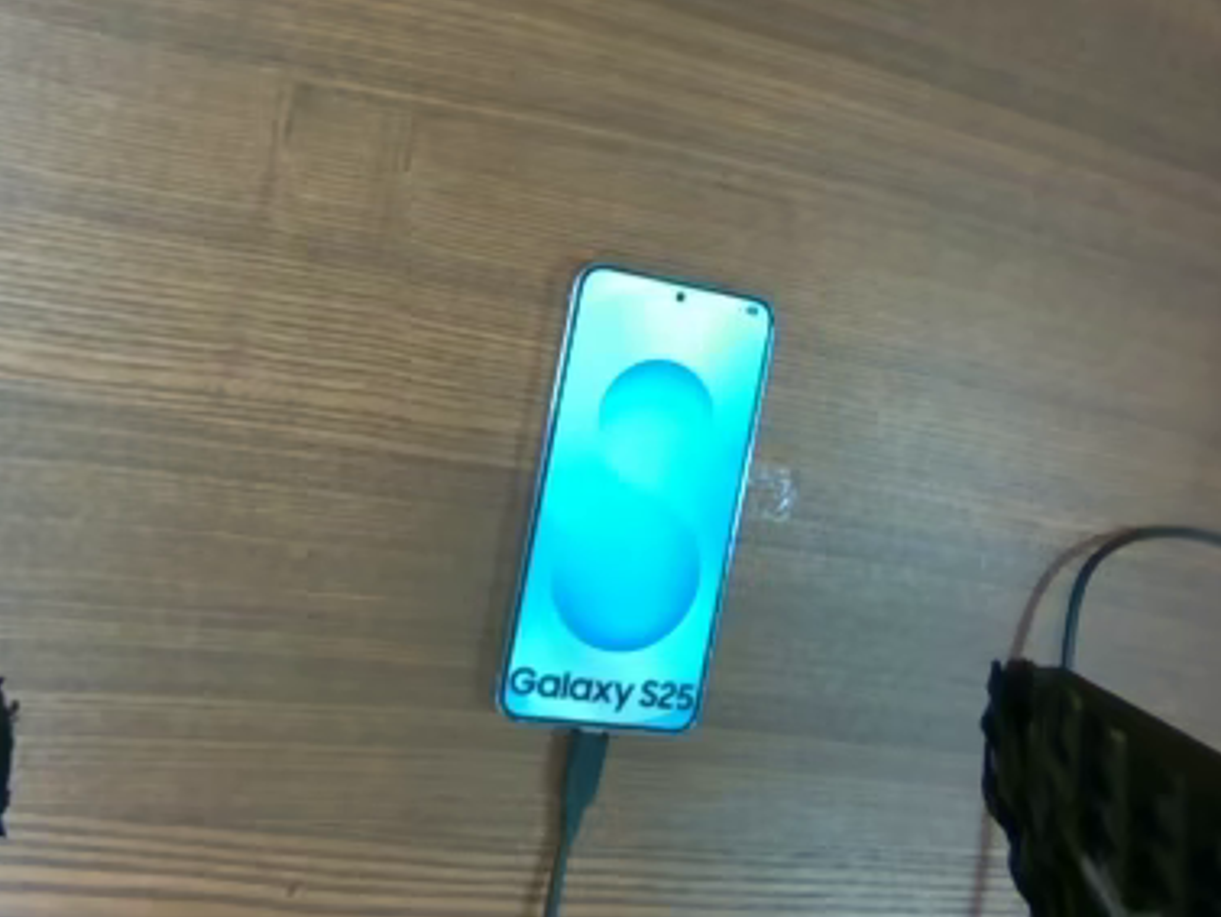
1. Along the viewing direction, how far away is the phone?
roughly 13 inches
